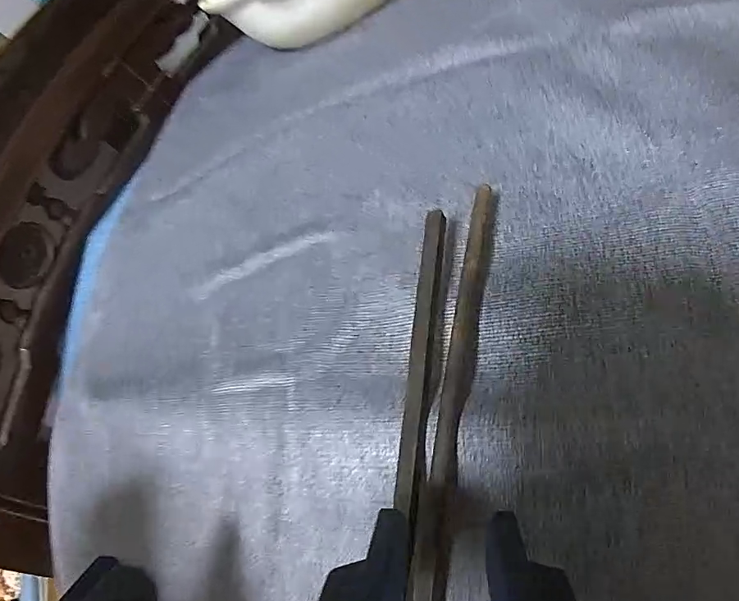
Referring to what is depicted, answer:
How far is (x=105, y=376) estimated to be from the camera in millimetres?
285

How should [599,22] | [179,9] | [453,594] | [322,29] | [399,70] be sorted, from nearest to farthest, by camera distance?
1. [453,594]
2. [599,22]
3. [399,70]
4. [322,29]
5. [179,9]

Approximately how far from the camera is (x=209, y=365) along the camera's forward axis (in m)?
0.226

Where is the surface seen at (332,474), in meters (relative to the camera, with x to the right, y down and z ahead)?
(-0.013, 0.057, 0.161)

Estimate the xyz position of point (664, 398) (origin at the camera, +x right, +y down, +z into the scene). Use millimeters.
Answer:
(78, 24, 115)

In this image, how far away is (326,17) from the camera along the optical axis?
0.334 metres

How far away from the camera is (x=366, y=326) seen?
0.184 m

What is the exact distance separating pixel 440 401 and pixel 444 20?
246 mm

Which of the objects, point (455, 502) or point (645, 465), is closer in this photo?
point (645, 465)

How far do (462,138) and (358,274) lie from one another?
75 millimetres

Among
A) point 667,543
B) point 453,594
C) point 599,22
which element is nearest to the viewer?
point 667,543

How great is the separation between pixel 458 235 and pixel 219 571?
0.157 meters

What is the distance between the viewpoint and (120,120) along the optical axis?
45.0cm

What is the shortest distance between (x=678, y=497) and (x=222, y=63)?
522 mm

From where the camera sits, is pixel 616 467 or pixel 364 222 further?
pixel 364 222

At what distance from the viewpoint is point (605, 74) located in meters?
0.186

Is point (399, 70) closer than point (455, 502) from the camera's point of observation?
No

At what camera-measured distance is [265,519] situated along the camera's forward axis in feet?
0.551

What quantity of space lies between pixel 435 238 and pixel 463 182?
31 millimetres

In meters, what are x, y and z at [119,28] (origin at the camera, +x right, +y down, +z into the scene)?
(-0.268, -0.295, 0.428)

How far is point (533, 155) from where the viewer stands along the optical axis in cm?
18.2

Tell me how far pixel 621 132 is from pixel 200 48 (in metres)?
0.521

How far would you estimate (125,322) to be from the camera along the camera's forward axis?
299mm
